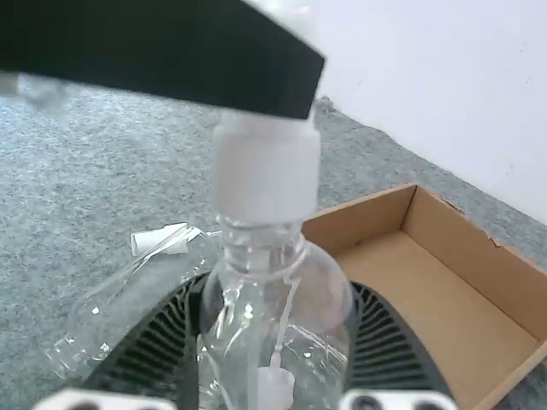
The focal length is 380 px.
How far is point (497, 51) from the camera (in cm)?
41.2
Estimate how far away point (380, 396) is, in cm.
7.4
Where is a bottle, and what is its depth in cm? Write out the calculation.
Position in the image: (105, 313)
Edges: (50, 364), (205, 233)
Size in pixels = √((205 - 50)² + (364 - 233)²) = 203 px
Physical size ≈ 14.0 cm
Distance = focal length · physical size / size in pixels = 380 · 14.0 / 203 = 26.2 cm
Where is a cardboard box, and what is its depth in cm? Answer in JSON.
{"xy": [470, 296], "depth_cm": 31.7}
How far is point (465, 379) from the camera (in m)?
0.26
